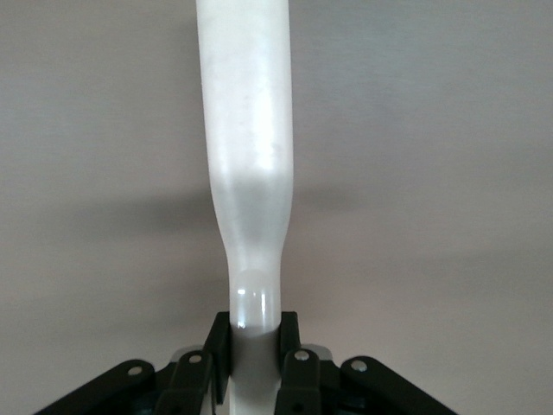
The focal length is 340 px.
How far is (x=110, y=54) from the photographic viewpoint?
0.224 metres

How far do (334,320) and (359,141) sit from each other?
13.7 cm

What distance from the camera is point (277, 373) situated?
0.469ft

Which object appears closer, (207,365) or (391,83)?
(207,365)

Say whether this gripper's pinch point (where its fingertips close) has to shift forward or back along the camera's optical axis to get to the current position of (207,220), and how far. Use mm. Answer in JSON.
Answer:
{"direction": "forward", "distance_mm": 83}

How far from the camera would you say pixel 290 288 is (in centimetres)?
25.5

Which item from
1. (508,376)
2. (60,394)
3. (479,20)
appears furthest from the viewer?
(60,394)

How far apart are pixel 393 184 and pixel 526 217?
99 millimetres

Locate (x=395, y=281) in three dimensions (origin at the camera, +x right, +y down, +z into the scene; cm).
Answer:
(8.7, 5.4, 25.0)

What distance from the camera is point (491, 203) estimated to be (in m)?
0.234

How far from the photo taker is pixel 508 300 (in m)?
0.250

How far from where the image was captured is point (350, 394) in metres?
0.104

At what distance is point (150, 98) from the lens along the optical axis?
229 millimetres

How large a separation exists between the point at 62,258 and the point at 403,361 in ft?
0.923

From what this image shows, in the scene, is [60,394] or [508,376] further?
[60,394]

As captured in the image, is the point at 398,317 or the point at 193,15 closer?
the point at 193,15

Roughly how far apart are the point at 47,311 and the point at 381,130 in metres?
0.296

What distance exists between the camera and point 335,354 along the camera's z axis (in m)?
0.266

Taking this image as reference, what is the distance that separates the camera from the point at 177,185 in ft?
0.794

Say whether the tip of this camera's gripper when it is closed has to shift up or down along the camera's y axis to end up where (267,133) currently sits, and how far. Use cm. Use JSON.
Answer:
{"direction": "up", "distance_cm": 9.0}

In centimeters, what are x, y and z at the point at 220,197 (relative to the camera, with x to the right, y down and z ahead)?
(-2.5, -0.5, 14.3)

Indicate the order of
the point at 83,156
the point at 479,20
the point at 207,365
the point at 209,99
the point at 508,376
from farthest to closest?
the point at 508,376 > the point at 83,156 > the point at 479,20 > the point at 209,99 > the point at 207,365

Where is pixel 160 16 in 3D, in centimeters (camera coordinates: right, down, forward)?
(-7.8, -12.6, 21.7)

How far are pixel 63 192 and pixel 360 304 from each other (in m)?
0.239

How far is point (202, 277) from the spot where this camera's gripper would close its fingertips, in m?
0.105

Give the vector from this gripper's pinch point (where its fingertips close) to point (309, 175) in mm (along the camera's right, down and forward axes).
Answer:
(33, -83, 71)

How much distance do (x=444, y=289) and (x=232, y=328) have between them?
0.179 meters
